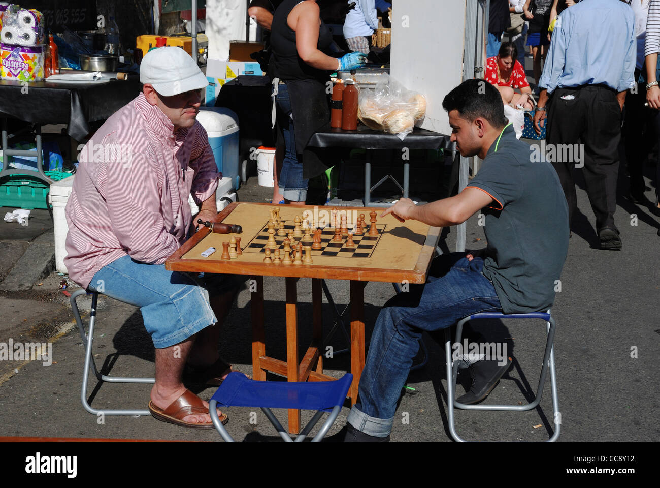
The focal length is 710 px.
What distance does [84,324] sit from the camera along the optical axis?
14.8 ft

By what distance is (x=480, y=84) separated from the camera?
317 cm

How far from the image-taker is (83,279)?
3.37 m

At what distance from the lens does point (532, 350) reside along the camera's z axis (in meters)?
4.22

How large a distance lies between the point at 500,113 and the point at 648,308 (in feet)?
7.69

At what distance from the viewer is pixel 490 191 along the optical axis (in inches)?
117

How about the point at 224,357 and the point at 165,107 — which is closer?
the point at 165,107

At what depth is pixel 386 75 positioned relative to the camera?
5.76m

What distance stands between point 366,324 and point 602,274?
6.77 ft

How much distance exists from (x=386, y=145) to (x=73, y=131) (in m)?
2.47

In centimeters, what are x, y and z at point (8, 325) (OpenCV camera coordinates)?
(-201, 51, 444)

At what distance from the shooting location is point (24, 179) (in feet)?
20.6

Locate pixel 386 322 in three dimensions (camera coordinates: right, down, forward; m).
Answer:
(0.25, 0.35, 3.17)

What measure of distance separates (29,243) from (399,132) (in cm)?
291

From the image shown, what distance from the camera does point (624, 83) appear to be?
226 inches

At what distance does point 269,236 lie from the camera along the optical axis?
324cm

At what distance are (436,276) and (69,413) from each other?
6.38 ft

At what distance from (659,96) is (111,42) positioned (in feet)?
20.4

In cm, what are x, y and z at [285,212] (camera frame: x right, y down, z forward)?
(-24, -17, 379)
